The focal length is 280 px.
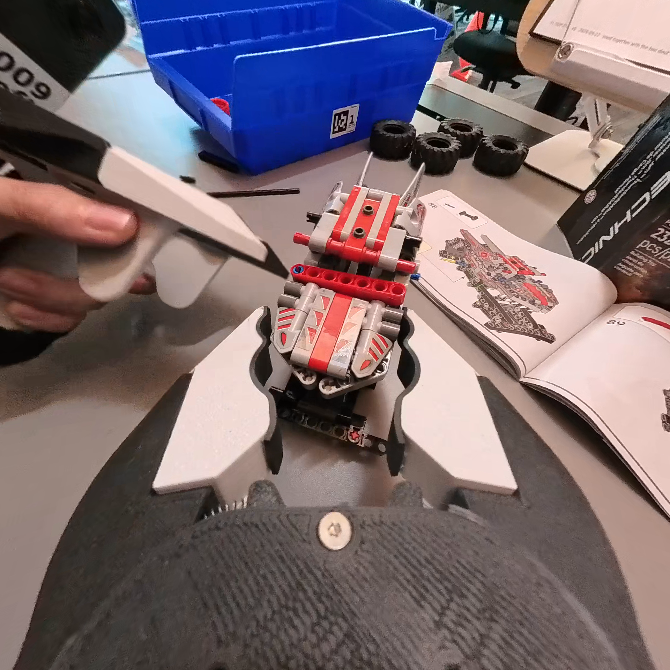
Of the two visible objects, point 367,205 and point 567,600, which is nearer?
point 567,600

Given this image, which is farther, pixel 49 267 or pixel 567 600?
pixel 49 267

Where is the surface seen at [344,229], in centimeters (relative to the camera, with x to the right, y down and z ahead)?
(0.4, -4.8, 12.9)

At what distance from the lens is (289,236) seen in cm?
26.2

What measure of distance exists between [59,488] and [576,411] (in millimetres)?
286

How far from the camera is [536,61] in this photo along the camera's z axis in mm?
287

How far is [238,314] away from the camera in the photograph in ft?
0.689

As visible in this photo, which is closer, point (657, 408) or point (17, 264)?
point (17, 264)

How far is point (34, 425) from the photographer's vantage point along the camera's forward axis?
0.160m

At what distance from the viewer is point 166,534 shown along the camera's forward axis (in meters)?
0.052

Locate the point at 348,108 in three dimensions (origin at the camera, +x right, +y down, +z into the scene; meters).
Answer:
(0.016, -0.262, 0.325)

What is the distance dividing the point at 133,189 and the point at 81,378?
138 mm

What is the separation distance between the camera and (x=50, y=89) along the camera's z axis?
0.492 feet

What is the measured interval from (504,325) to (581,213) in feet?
0.537

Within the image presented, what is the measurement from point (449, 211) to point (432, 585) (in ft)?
1.038

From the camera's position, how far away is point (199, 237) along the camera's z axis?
0.485ft

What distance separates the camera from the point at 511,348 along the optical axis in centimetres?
19.0
